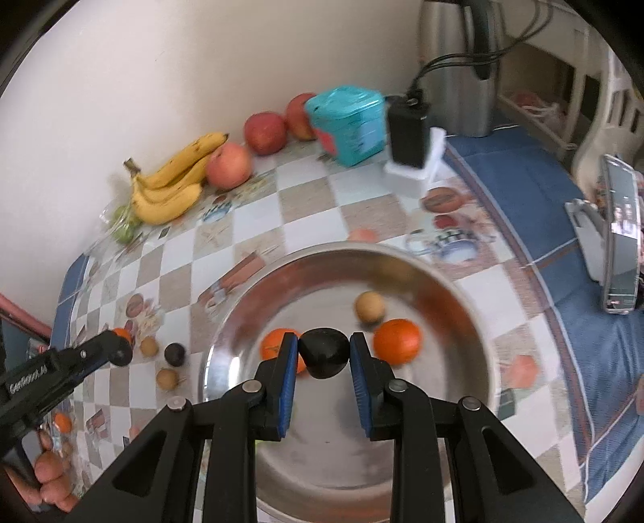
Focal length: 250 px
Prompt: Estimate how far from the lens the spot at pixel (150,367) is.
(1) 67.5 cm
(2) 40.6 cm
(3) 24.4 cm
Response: 3

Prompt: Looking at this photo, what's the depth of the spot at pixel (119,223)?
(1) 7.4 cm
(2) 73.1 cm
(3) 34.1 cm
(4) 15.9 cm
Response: 3

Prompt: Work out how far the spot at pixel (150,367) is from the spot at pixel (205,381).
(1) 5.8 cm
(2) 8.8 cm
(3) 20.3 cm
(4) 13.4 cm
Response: 4

